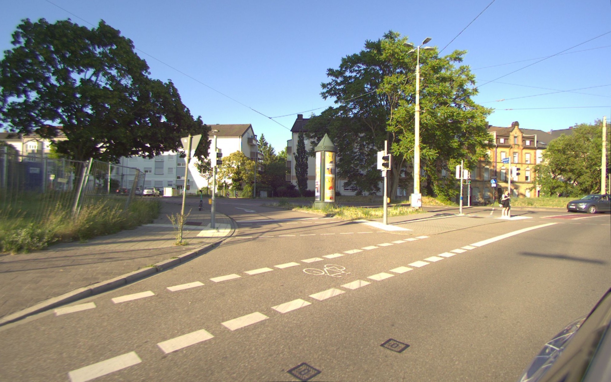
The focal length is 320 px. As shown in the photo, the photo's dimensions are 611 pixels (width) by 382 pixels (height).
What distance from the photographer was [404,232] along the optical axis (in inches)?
419

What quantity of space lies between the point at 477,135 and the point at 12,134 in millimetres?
37927

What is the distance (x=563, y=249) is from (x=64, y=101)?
25.9 m

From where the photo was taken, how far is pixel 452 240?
9.17 metres

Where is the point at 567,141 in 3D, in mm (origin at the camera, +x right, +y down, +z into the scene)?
(39873, -6536, 47259)

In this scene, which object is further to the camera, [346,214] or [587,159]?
[587,159]

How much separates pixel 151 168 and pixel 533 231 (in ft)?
235

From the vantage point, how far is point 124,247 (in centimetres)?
739

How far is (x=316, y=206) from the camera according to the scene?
70.5ft

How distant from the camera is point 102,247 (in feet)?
23.8

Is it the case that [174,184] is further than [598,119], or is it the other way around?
[174,184]

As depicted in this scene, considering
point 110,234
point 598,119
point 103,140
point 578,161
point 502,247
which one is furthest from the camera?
point 598,119

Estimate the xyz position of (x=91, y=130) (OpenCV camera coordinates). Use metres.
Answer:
(-11.84, -3.07, 17.82)

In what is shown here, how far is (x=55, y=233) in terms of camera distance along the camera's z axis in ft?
24.6

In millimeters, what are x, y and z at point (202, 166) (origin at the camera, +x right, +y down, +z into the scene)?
(-15386, -3190, 49379)

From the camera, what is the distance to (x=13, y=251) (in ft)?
20.5

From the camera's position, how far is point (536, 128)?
2695 inches

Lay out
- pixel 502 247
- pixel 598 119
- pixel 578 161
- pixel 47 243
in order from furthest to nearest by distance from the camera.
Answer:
pixel 598 119, pixel 578 161, pixel 502 247, pixel 47 243

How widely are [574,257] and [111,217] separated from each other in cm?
1204

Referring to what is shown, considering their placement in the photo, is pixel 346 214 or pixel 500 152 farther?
pixel 500 152

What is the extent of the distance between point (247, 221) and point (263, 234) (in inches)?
185

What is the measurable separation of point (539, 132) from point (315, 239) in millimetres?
77099

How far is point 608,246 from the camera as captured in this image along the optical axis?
8740mm
